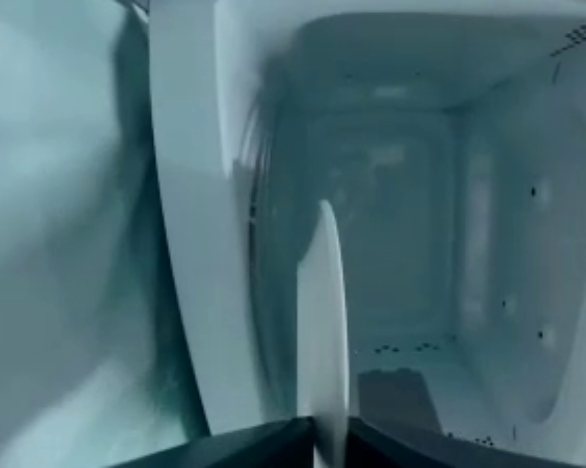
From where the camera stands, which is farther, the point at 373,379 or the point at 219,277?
the point at 373,379

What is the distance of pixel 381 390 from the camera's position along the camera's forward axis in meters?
0.275

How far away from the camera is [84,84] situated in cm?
9.8

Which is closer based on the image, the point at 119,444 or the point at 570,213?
the point at 119,444

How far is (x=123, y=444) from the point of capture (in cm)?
11.0

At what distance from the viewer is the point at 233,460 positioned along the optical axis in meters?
0.065

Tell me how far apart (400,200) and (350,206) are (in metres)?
0.053

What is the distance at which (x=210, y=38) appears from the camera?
0.331 ft

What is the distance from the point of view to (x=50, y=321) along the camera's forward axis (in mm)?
86

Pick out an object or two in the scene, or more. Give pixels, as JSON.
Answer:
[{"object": "plate", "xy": [321, 333]}]

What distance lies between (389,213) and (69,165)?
27.9 centimetres

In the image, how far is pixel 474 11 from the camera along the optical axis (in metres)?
0.099

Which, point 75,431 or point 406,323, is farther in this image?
point 406,323

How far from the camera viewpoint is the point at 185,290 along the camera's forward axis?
0.119 metres

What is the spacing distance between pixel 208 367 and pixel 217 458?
6.4 centimetres

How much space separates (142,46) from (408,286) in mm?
309

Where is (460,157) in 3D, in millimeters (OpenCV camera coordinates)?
(165, -81, 286)

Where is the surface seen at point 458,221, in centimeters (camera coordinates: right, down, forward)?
(17.0, -1.6, 29.8)
